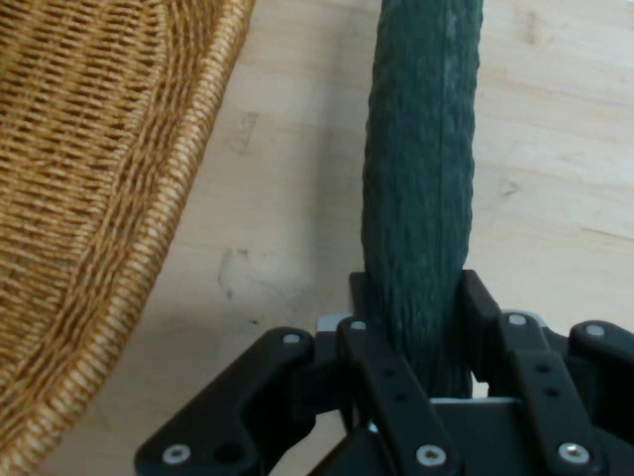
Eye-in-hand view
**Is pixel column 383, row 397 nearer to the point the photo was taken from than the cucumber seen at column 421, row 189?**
yes

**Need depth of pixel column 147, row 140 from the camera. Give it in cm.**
about 26.1 centimetres

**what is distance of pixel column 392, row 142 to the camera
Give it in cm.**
about 18.6 centimetres

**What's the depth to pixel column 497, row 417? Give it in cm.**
about 11.3 centimetres

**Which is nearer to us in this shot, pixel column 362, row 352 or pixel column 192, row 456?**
pixel column 192, row 456

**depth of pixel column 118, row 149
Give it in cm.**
about 26.0 centimetres

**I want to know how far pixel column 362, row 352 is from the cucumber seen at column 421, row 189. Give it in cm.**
about 6.7 centimetres

